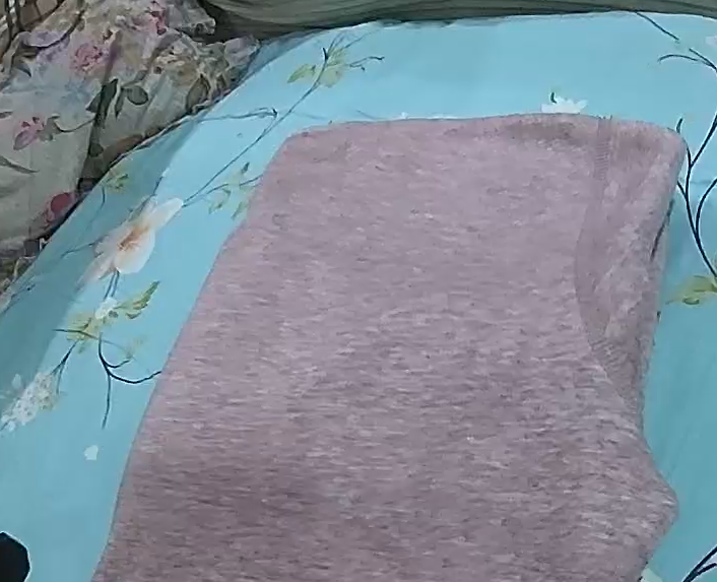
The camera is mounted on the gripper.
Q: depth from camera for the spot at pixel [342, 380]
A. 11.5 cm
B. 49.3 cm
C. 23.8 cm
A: C.
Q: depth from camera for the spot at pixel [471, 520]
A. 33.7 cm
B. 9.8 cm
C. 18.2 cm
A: C.
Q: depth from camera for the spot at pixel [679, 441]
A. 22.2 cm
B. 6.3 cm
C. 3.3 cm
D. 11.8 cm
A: A.
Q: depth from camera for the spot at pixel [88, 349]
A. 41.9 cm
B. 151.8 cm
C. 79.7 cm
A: A.
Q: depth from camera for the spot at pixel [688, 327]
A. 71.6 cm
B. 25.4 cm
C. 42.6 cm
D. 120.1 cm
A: B.
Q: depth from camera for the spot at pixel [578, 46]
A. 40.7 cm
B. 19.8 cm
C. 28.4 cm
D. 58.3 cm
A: A.
